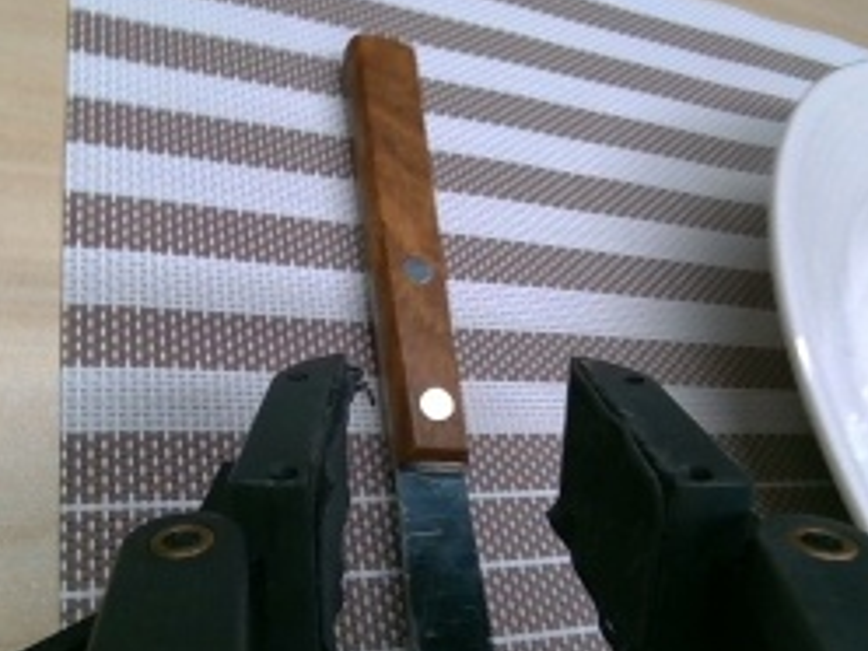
the wooden handle at 383,82_width: 14 mm
the striped placemat at 614,89 or the wooden handle at 383,82 in front: The wooden handle
